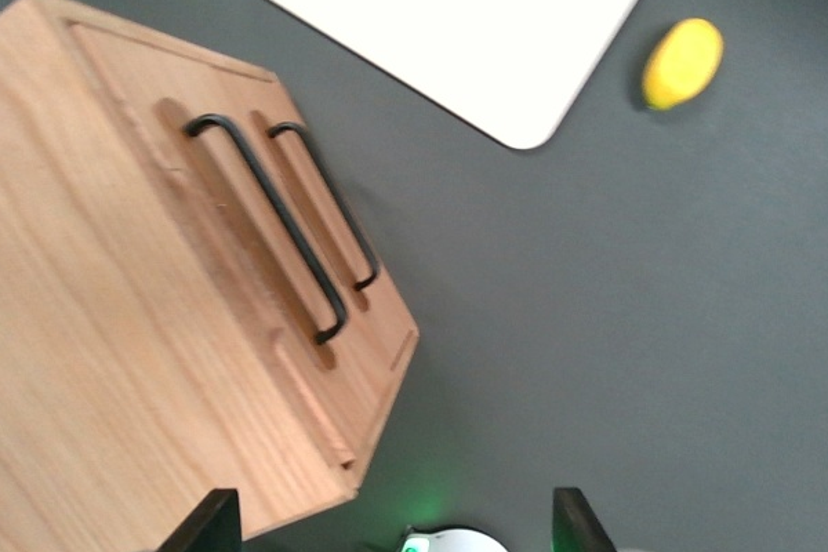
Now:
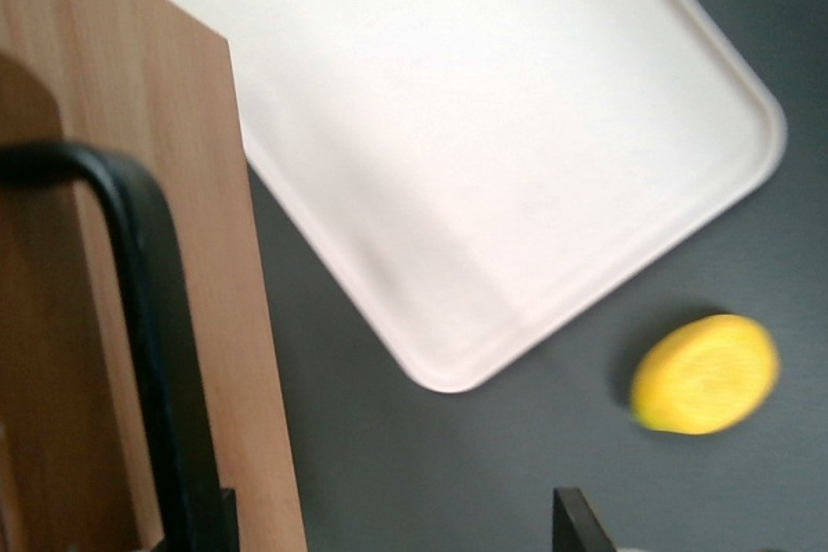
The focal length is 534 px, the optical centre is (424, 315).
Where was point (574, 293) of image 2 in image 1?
[591, 50]
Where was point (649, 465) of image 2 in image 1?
[669, 140]
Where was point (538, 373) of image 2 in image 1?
[585, 111]
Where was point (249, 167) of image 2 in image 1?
[358, 57]
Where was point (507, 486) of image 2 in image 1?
[589, 191]
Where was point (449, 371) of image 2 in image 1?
[531, 134]
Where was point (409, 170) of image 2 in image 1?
[464, 15]
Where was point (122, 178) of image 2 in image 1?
moved
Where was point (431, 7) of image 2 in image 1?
out of view
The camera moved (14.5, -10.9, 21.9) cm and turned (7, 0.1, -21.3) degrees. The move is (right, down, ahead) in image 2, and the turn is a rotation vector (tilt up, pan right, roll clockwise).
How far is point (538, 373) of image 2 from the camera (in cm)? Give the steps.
Same point in image 1: (585, 111)
Lens distortion: small
Without the rotation = (585, 111) rotated by (-7, -0.1, 21.3) degrees = (628, 250)
Parallax in y = 250 - 373 = -123 px
Pixels from centre = 250 - 315 = -65 px
Depth = (focal length · move down - pixels from centre · move ahead) / parallax = (534 · (-10.9) - (-65) · 21.9) / (-123) = (-5820.6 - (-1423.5)) / (-123) = -4397.1 / (-123) = 35.7 cm
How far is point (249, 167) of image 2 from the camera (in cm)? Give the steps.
Same point in image 1: (358, 57)
Lens distortion: small
Without the rotation = (358, 57) rotated by (-7, -0.1, 21.3) degrees = (442, 126)
Parallax in x = 442 - 249 = 193 px
Pixels from centre = 442 - 424 = 18 px
Depth = (focal length · move right - pixels from centre · move ahead) / parallax = (534 · 14.5 - 18 · 21.9) / 193 = (7743 - 394.2) / 193 = 7348.8 / 193 = 38.1 cm
